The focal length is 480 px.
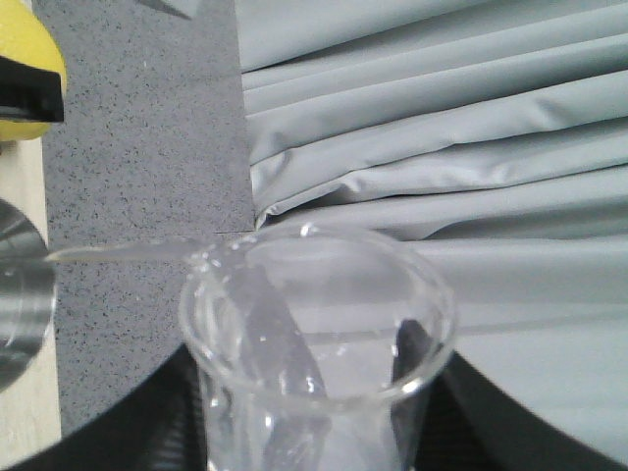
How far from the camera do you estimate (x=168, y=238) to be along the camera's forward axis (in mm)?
441

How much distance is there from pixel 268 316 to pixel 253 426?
1.56 inches

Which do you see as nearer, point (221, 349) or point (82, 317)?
point (221, 349)

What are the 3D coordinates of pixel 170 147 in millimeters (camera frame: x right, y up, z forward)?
(-140, 73, 457)

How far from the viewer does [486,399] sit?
0.262ft

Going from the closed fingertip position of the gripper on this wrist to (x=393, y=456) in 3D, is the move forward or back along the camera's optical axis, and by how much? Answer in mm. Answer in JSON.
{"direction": "back", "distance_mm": 17}

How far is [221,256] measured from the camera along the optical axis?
106 mm

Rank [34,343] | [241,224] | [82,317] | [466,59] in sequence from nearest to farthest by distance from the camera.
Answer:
[34,343]
[82,317]
[466,59]
[241,224]

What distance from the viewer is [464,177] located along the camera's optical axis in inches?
20.54

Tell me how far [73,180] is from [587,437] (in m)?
0.576

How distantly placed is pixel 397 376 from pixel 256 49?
572 mm

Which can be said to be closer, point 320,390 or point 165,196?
point 320,390

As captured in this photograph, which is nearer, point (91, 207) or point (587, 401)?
point (91, 207)

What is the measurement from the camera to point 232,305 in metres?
0.100

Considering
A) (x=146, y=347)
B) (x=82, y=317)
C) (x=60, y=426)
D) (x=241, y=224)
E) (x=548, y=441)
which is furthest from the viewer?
(x=241, y=224)

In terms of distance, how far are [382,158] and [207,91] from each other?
0.208 m

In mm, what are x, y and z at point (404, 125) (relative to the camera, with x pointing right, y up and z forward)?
(100, 114, 550)

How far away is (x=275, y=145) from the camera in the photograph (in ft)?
2.019

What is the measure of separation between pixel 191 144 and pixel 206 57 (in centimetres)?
11.3

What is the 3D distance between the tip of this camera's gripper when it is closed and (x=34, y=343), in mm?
70

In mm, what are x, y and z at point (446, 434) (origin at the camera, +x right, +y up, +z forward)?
(22, -36, 83)

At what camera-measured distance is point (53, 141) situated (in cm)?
32.9

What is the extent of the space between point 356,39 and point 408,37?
0.206 ft

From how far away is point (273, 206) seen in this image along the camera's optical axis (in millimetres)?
602

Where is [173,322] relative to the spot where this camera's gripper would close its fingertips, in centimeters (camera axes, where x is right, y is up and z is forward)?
(-13.2, -5.6, 32.0)

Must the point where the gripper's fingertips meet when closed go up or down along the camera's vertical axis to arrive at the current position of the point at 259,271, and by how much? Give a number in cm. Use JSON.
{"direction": "up", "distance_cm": 2.2}

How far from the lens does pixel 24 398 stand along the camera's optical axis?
10.65 inches
